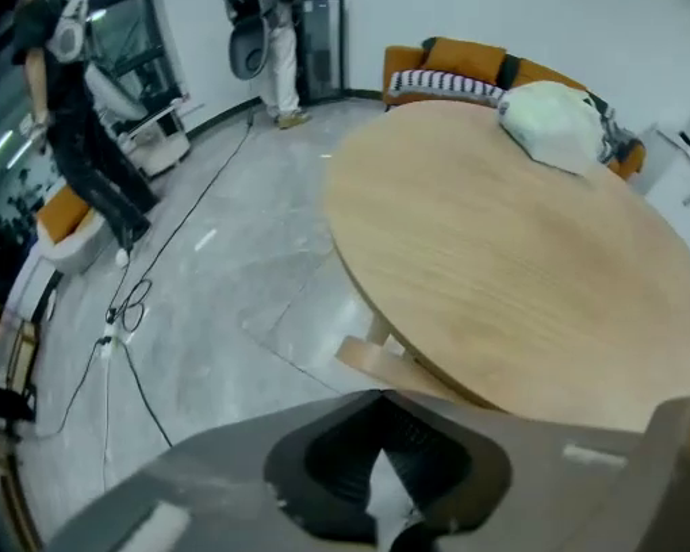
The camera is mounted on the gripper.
From where the camera is, is point [480, 140] the more distant one compared to point [348, 129]?
A) Yes
B) No
=> B
Work out how far point [275, 160] is from the camera's viewpoint.
A) 18 in
B) 28 in
C) 44 in
=> C
Work out which of point [310, 302] and point [315, 225] is closer to the camera.
A) point [315, 225]
B) point [310, 302]
=> B
Point [238, 149] and point [263, 260]: which one is nearer to the camera?
A) point [238, 149]
B) point [263, 260]
=> B
Estimate the real-world distance between point [263, 260] and point [480, 140].
A) 27 in
B) 49 in
C) 15 in
D) 8 in
=> A
Determine the distance from point [238, 149] to point [348, 129].
A) 31 in
B) 55 in
C) 10 in
D) 17 in
=> A
Can you estimate how far point [275, 160] is from point [310, 302]?
A) 38 in
B) 127 in
C) 69 in
D) 232 in
=> A
